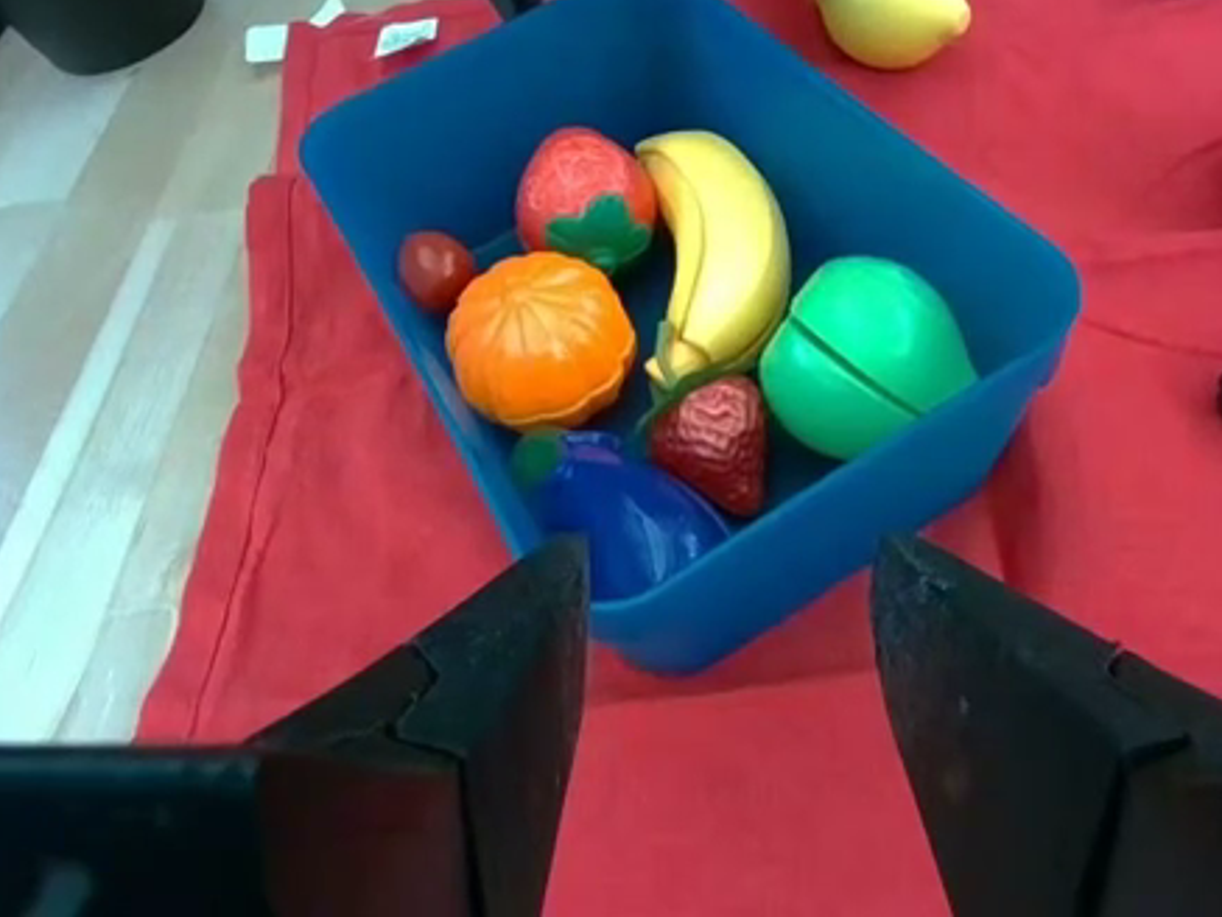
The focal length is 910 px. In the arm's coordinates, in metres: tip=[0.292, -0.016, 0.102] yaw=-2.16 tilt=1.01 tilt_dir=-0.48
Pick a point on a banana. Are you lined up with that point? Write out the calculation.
Banana: at (717, 247)
Where the gripper would land if lowered vertically: (787, 817)
Gap right in the picture ~ -0.005 m
Gap up in the picture ~ 0.141 m
Picture right, in the arm's axes = (cos(yaw), sin(yaw)) = (cos(-2.16), sin(-2.16)) = (-0.556, -0.831)
Picture up, in the arm's axes = (-sin(yaw), cos(yaw)) = (0.831, -0.556)
Move = gap right * picture right + gap up * picture up = -0.005 * (-0.556, -0.831) + 0.141 * (0.831, -0.556) = (0.120, -0.074) m
Goal = tip + move = (0.292, -0.016) + (0.120, -0.074) = (0.412, -0.090) m
Length of the move = sqrt(0.120**2 + (-0.074)**2) = 0.141 m
Lined up (within 0.02 m)? 0.141 >= 0.02, so no
